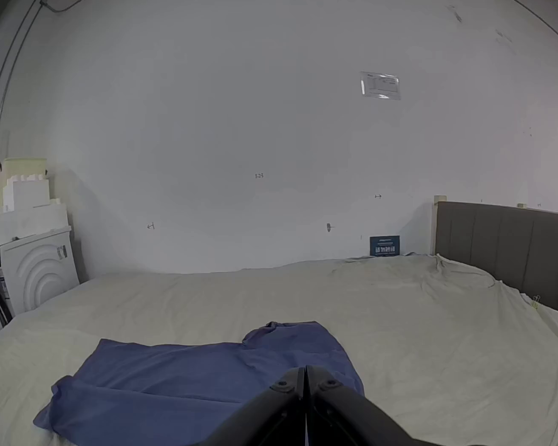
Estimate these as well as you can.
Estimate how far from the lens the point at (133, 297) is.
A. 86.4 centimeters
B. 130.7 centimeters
A

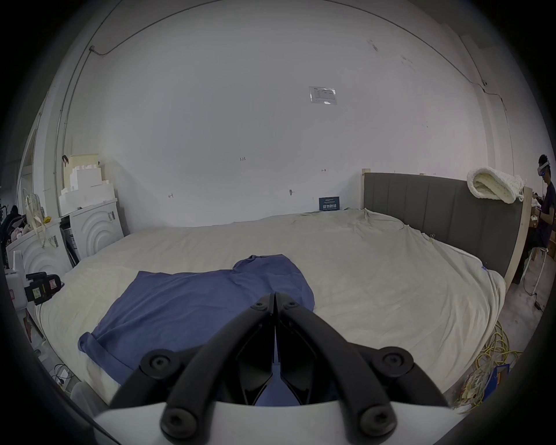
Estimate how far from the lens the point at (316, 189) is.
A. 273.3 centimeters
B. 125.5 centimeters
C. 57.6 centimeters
B

